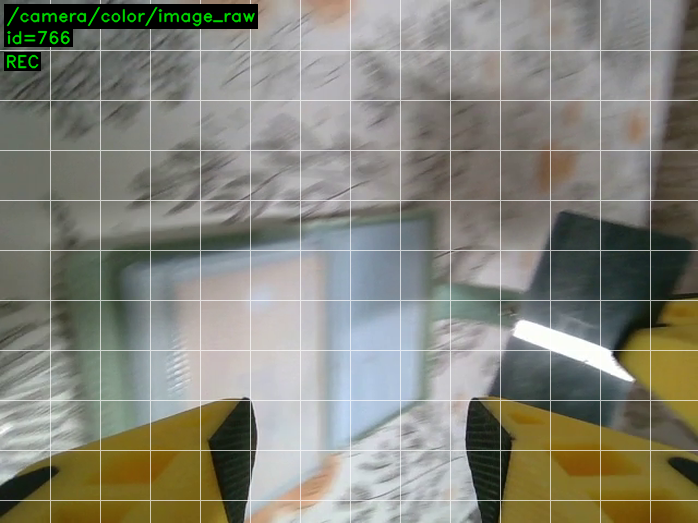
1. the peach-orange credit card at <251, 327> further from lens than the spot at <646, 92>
nope
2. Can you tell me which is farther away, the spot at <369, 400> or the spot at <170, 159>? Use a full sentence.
Out of the spot at <369, 400> and the spot at <170, 159>, the one further from the camera is the spot at <369, 400>.
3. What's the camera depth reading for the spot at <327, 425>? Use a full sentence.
In this image, the depth of the spot at <327, 425> is roughly 18.6 cm.
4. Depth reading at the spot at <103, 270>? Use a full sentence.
Relative to the camera, the spot at <103, 270> sits at a depth of 11.4 cm.
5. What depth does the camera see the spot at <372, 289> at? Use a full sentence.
The distance between the lens and the spot at <372, 289> is 19.1 cm.
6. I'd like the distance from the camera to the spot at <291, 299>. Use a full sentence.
Seen from the camera, the spot at <291, 299> lies at a depth of 16.1 cm.
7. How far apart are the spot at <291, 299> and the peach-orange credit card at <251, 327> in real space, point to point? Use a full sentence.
The Euclidean distance from the spot at <291, 299> to the peach-orange credit card at <251, 327> measures 1.9 cm.
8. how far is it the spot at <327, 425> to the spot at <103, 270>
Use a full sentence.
A straight line from the spot at <327, 425> to the spot at <103, 270> would be 11.5 cm long.
